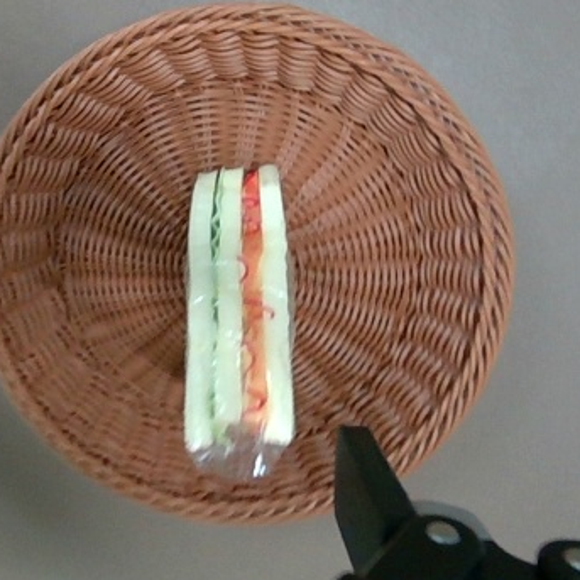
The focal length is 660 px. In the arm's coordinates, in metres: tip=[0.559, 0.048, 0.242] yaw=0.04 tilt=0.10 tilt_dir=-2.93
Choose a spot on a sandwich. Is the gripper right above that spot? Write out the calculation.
Sandwich: at (240, 318)
Spot straight below the gripper: (204, 263)
Offset right in the picture: about 0.019 m
Offset up in the picture: about -0.022 m
Picture right, in the arm's axes = (cos(yaw), sin(yaw)) = (cos(0.04), sin(0.04)) = (0.999, 0.040)
Picture up, in the arm's axes = (-sin(yaw), cos(yaw)) = (-0.040, 0.999)
Move = offset right * picture right + offset up * picture up = 0.019 * (0.999, 0.040) + (-0.022) * (-0.040, 0.999) = (0.020, -0.021) m
New position = tip + move = (0.559, 0.048) + (0.020, -0.021) = (0.579, 0.027) m
Length of the move = sqrt(0.020^2 + (-0.021)^2) = 0.029 m
Lined up (within 0.02 m)? 0.029 >= 0.02, so no
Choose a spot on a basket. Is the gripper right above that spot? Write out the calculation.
Basket: at (73, 251)
Spot straight below the gripper: (204, 263)
Offset right in the picture: about -0.086 m
Offset up in the picture: about -0.008 m
Picture right, in the arm's axes = (cos(yaw), sin(yaw)) = (cos(0.04), sin(0.04)) = (0.999, 0.040)
Picture up, in the arm's axes = (-sin(yaw), cos(yaw)) = (-0.040, 0.999)
Move = offset right * picture right + offset up * picture up = -0.086 * (0.999, 0.040) + (-0.008) * (-0.040, 0.999) = (-0.086, -0.011) m
New position = tip + move = (0.559, 0.048) + (-0.086, -0.011) = (0.473, 0.037) m
Length of the move = sqrt((-0.086)^2 + (-0.011)^2) = 0.087 m
Lined up (within 0.02 m)? 0.087 >= 0.02, so no
